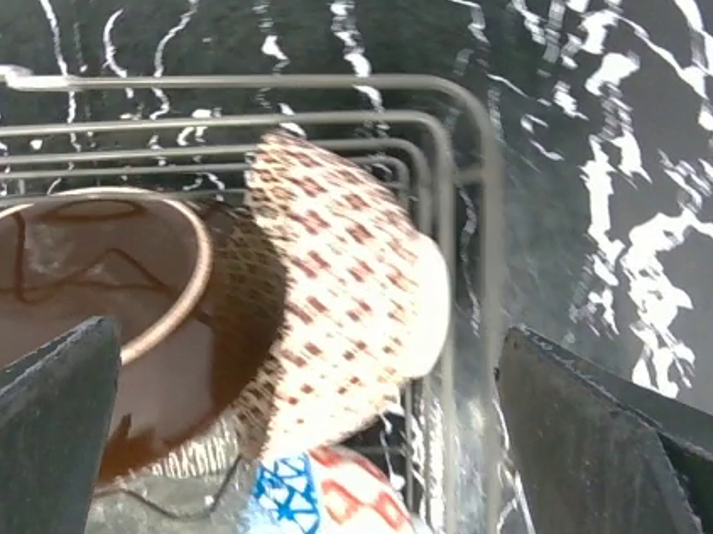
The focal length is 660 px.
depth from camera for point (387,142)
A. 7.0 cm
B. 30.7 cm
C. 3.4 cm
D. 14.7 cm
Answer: B
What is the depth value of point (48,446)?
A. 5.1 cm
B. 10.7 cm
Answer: B
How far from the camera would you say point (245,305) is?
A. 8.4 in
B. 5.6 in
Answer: A
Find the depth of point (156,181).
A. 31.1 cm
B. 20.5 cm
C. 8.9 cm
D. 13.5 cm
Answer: A
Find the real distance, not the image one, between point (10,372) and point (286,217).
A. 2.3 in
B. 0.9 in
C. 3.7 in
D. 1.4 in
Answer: C
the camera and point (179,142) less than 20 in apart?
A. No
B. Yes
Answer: B
